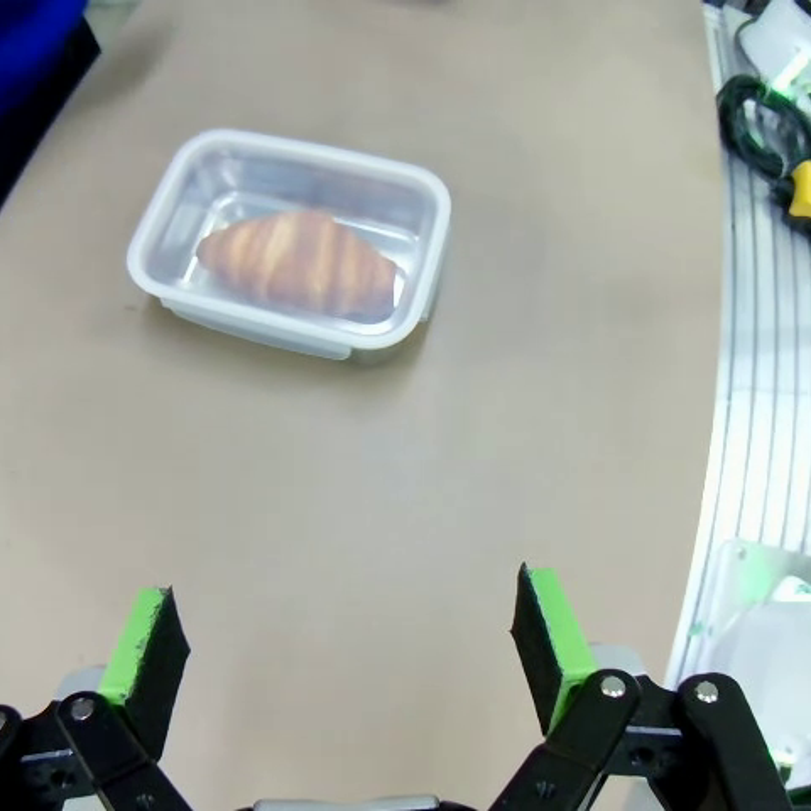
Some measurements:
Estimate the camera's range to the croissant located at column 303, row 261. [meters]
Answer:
roughly 0.391 meters
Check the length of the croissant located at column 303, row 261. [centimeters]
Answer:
roughly 13.6 centimeters
